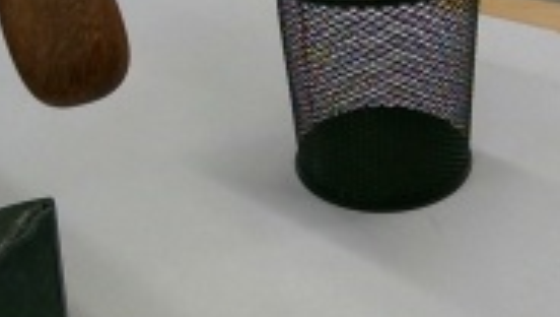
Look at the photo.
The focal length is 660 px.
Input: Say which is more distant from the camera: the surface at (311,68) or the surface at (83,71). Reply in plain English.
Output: Between the surface at (311,68) and the surface at (83,71), the object deeper in the scene is the surface at (311,68).
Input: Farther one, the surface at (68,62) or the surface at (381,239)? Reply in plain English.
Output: Ranking the surface at (68,62) and the surface at (381,239) by depth, the farther comes out as the surface at (381,239).
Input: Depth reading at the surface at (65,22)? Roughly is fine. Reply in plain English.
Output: The range from the camera to the surface at (65,22) is 160 millimetres.
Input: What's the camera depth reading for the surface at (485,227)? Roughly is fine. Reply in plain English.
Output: The camera is separated from the surface at (485,227) by 270 millimetres.
